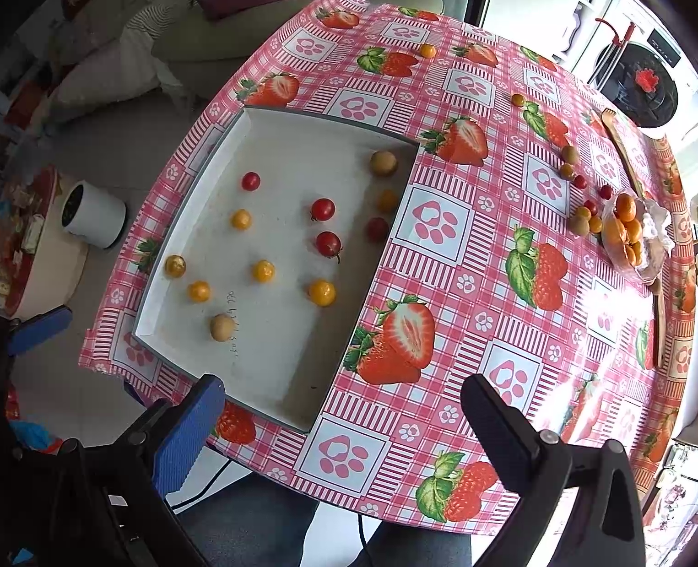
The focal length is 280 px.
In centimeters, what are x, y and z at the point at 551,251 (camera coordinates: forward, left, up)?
(26.0, -23.1, 3.9)

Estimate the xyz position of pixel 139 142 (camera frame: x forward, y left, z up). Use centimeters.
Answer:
(103.9, 109.1, 76.3)

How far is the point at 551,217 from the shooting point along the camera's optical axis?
0.267 meters

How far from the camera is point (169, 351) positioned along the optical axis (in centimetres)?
24.5

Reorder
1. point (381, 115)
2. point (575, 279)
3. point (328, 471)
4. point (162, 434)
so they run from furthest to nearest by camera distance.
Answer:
point (381, 115) → point (575, 279) → point (328, 471) → point (162, 434)

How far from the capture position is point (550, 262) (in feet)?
0.844

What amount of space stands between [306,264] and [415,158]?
148 millimetres

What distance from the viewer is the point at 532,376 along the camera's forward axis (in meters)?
0.236

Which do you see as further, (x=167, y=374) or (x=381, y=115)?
(x=381, y=115)

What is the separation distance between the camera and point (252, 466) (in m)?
0.227

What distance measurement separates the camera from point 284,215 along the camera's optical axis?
0.904 feet

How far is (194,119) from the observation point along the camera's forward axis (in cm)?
102.4

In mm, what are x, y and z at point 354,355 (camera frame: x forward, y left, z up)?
(251, -6, -66)

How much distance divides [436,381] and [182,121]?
148.1 centimetres

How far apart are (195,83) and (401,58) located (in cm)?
93.3

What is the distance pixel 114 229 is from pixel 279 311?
3.784 feet

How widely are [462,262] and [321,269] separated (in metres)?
0.139

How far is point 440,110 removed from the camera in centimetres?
30.1

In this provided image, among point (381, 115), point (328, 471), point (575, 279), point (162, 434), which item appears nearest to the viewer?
point (162, 434)

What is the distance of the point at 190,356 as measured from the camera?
9.97 inches

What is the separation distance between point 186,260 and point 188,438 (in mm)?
250

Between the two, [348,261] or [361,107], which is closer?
[348,261]
